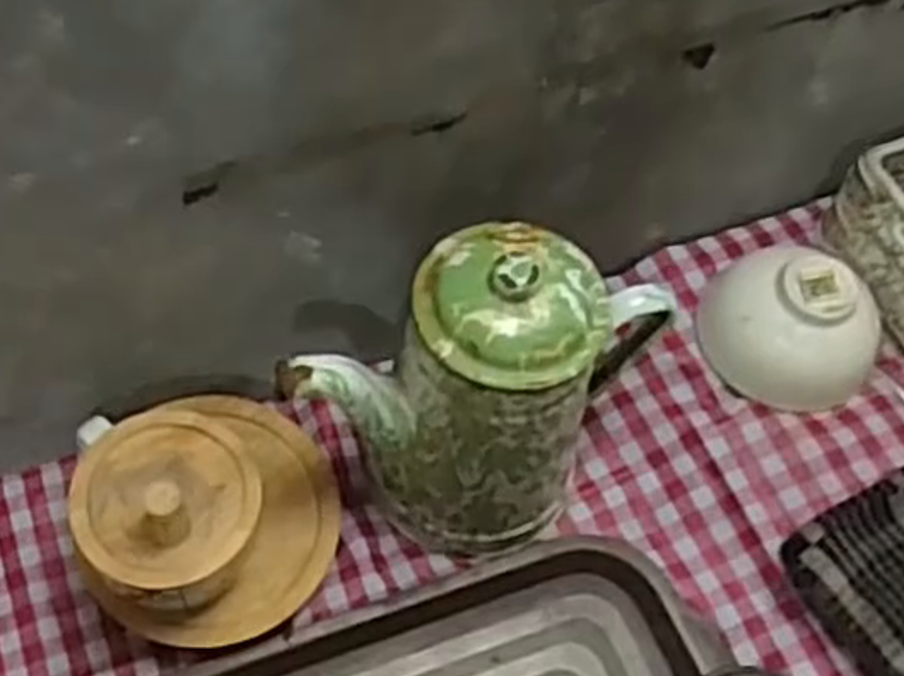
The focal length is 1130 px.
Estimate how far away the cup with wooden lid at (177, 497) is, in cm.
61.2
